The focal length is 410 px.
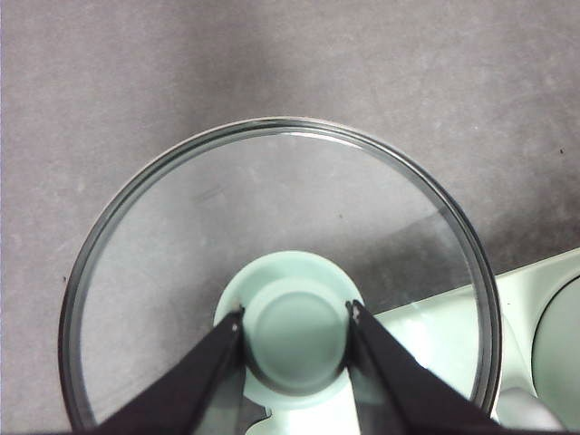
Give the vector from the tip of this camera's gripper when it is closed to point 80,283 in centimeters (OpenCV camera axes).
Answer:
(-7.6, -0.7, 2.0)

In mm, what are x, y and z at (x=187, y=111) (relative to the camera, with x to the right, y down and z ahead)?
(-99, -96, 372)

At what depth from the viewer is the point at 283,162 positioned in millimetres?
357

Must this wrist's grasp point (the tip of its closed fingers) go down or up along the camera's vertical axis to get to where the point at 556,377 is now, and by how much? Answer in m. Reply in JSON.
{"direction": "down", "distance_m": 0.075}

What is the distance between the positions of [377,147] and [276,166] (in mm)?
204

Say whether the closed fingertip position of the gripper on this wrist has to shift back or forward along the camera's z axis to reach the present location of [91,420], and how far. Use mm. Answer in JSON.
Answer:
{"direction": "forward", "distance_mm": 20}

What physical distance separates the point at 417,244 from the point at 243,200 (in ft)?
0.52

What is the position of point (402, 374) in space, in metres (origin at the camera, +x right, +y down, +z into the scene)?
(0.021, 0.031, 0.081)

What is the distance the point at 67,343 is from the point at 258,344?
3.09 inches

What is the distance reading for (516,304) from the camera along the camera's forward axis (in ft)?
0.99

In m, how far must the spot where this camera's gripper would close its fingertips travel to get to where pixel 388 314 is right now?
0.18

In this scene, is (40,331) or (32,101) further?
(32,101)

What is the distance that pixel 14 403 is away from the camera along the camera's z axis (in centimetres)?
31.5

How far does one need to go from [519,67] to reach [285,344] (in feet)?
1.37

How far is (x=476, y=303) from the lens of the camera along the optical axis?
0.15 metres

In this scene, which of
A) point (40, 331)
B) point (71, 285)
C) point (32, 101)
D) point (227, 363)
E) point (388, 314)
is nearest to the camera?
point (227, 363)

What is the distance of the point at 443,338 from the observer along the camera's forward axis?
0.24 m

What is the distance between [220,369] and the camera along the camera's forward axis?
0.09 metres

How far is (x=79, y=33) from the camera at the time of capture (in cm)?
37.7

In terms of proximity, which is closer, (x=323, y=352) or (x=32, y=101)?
(x=323, y=352)

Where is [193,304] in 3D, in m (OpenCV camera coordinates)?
(-0.085, 0.072, 0.338)

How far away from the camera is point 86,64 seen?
0.37 meters

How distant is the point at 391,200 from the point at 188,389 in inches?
12.31

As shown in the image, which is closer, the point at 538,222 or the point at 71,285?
the point at 71,285

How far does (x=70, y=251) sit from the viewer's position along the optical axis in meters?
0.34

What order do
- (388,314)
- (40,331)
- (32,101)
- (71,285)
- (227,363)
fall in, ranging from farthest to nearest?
(32,101)
(40,331)
(388,314)
(71,285)
(227,363)

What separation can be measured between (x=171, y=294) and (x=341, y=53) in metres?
0.27
